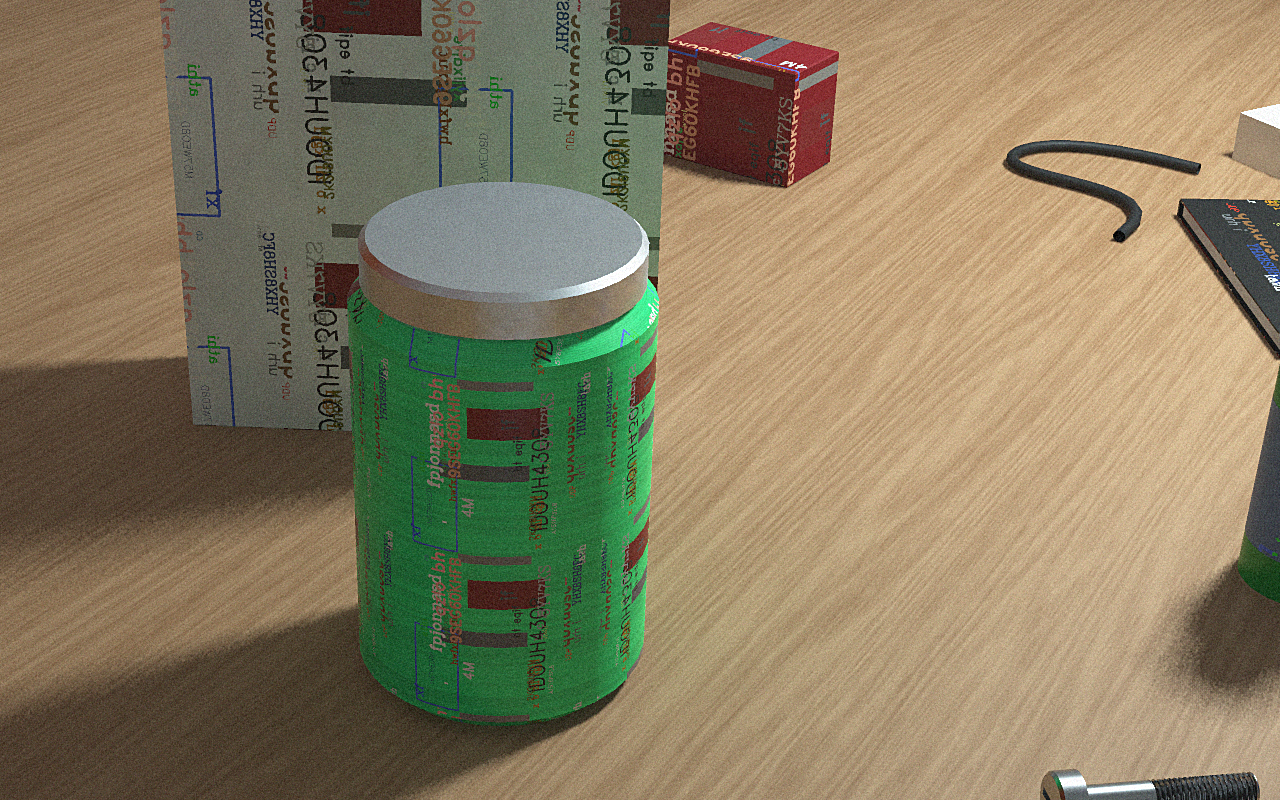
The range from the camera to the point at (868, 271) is 90.0 cm.
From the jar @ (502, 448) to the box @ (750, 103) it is 46.9 cm.
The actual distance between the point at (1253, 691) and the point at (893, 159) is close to 45.7 cm.
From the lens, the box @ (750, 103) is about 97.7 cm away.
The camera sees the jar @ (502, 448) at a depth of 54.5 cm.
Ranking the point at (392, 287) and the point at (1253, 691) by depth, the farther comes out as the point at (1253, 691).
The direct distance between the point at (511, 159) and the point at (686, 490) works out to 13.5 cm.
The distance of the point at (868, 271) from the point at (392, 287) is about 40.0 cm.
